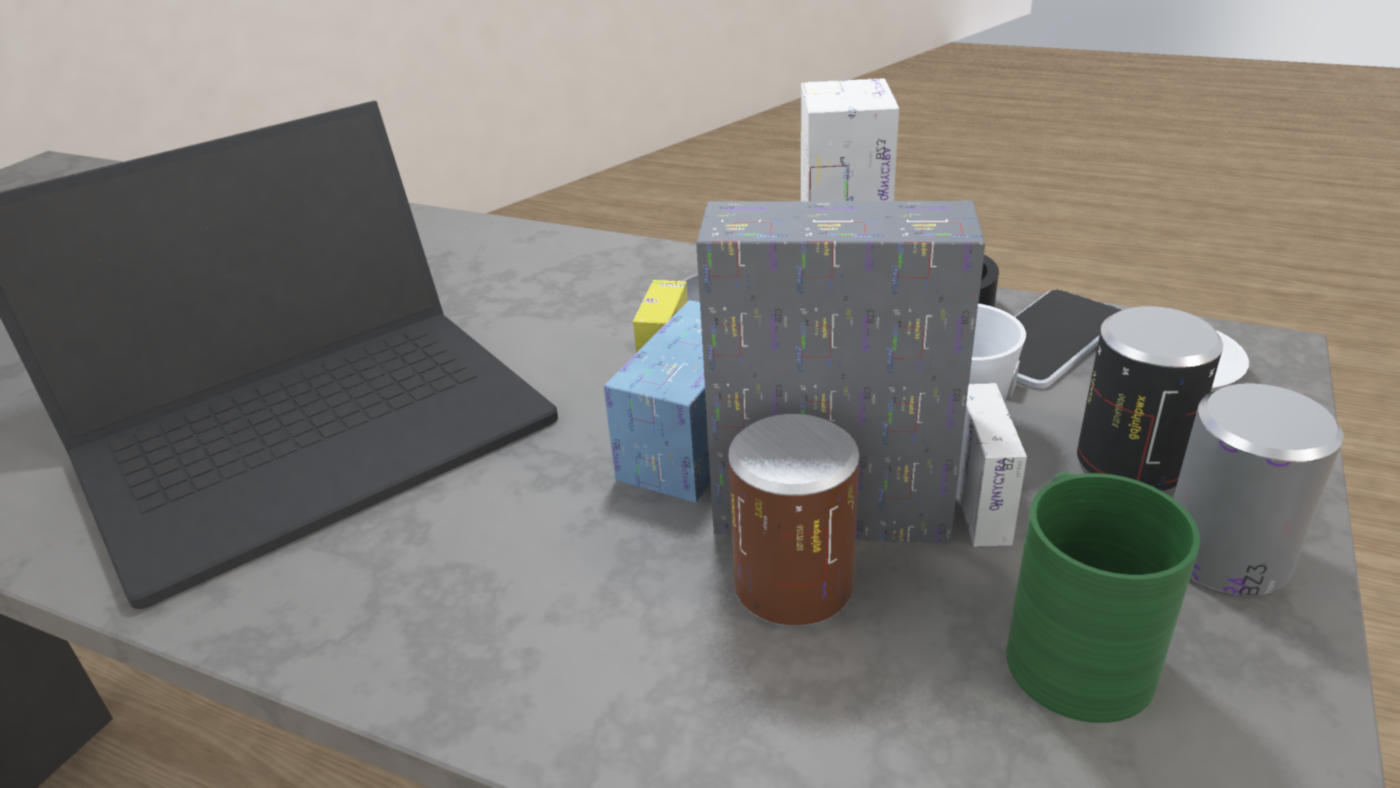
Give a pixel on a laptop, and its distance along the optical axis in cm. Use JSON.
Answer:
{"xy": [244, 344], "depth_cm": 83.2}

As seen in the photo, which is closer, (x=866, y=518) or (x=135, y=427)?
(x=866, y=518)

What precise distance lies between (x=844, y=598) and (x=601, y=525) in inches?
7.08

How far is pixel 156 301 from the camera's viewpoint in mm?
787

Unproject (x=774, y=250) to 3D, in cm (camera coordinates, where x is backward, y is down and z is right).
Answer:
(-54.9, -7.9, 4.1)

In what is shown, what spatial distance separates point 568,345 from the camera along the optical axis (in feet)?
2.920

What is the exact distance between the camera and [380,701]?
1.867ft

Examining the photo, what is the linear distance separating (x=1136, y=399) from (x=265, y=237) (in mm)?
679

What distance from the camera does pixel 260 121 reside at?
286.7cm

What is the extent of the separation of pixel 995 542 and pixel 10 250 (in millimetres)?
726

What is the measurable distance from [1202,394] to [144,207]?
776 millimetres

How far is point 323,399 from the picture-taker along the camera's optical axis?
0.815 metres

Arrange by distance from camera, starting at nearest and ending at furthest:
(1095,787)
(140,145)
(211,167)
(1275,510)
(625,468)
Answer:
(1095,787), (1275,510), (625,468), (211,167), (140,145)

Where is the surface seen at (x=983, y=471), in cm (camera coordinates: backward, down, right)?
(-61.4, 4.8, 17.5)

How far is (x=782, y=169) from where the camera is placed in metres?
3.703

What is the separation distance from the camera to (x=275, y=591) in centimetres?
64.8

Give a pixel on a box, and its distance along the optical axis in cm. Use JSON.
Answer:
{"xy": [846, 342], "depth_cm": 57.6}

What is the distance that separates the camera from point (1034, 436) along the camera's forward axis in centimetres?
74.3

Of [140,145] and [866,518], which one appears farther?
[140,145]
